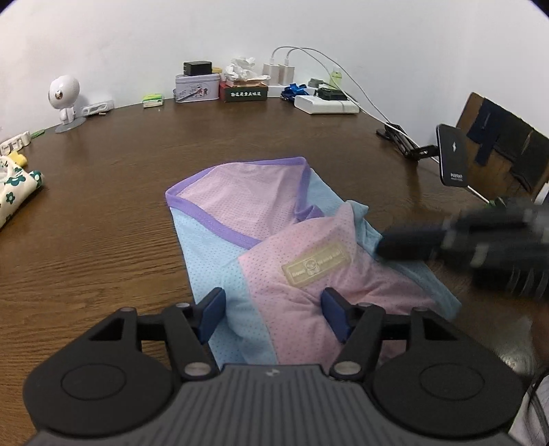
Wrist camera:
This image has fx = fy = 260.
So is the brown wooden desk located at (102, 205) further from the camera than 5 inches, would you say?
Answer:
yes
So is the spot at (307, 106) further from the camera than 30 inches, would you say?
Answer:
no
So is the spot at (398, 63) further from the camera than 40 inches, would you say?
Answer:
no
